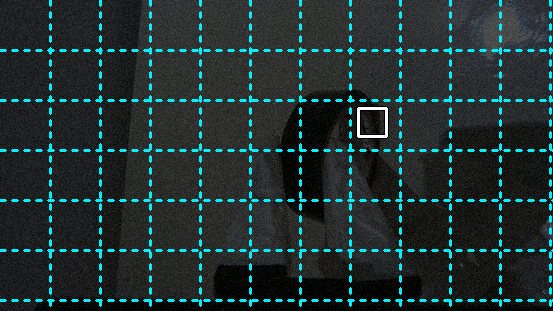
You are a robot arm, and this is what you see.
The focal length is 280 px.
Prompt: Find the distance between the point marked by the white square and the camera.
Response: The z-distance from the camera to the point marked by the white square is 16 centimeters.

